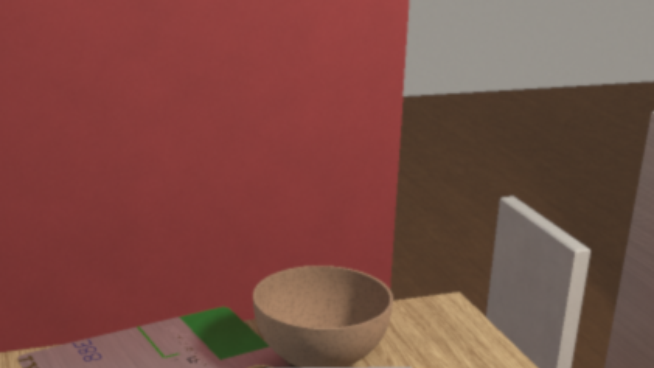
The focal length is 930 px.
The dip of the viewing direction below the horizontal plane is 20°.
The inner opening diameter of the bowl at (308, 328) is 13.5 cm.
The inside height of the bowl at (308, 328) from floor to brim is 6.9 cm.
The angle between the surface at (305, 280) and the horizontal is 84°.
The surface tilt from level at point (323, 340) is 84°.
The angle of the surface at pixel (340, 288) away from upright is 12°.
